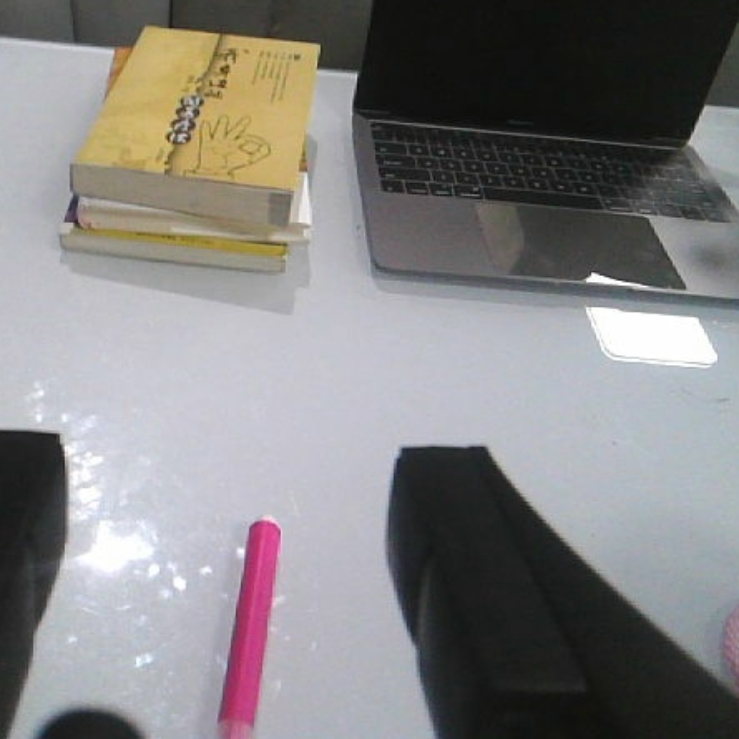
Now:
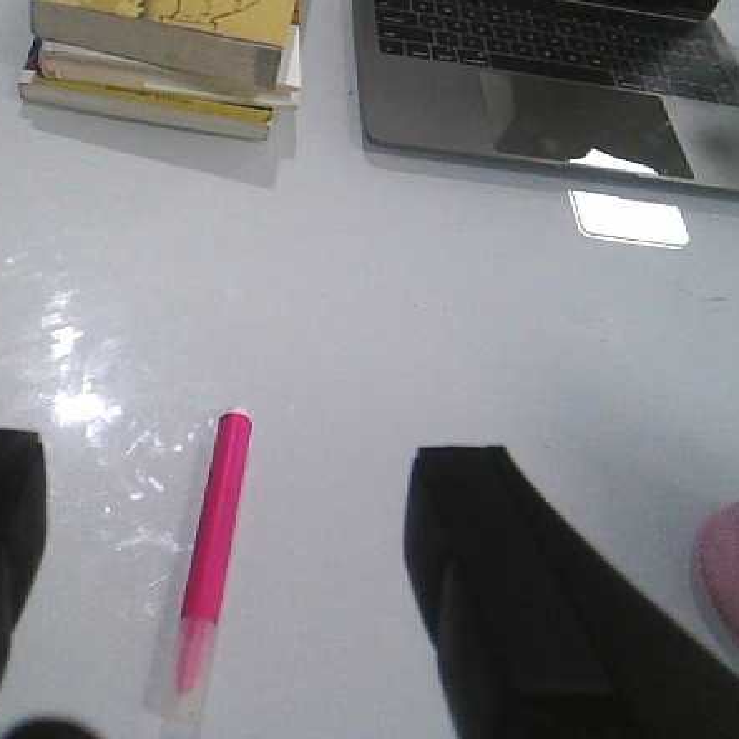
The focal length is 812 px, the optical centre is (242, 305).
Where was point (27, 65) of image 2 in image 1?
[66, 219]
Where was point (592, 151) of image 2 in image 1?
[588, 269]
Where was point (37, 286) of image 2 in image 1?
[76, 412]
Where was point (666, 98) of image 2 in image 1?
[653, 218]
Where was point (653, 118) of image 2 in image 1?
[643, 237]
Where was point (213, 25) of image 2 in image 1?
[230, 176]
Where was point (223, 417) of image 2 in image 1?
[253, 525]
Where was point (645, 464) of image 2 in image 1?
[666, 560]
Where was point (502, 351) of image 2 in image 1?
[516, 456]
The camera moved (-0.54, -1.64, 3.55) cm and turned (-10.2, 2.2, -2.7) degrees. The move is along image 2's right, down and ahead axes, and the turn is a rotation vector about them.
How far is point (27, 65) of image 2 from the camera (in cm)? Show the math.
In image 1: (66, 219)
Lens distortion: small
Without the rotation = (66, 219) rotated by (10.2, -2.2, 2.7) degrees = (34, 57)
Parallax in y = 57 - 65 = -8 px, too small to triangulate
Estimated depth ~ 49.3 cm
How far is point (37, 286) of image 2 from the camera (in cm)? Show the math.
In image 1: (76, 412)
Lens distortion: small
Without the rotation = (76, 412) rotated by (10.2, -2.2, 2.7) degrees = (43, 258)
Parallax in y = 258 - 286 = -28 px
Pixels from centre = 258 - 305 = -47 px
Depth = (focal length * move down - pixels from centre * move ahead) / parallax = (812 * (-1.64) - (-47) * 3.55) / (-28) = (-1331.68 - (-166.85)) / (-28) = -1164.83 / (-28) = 41.6 cm
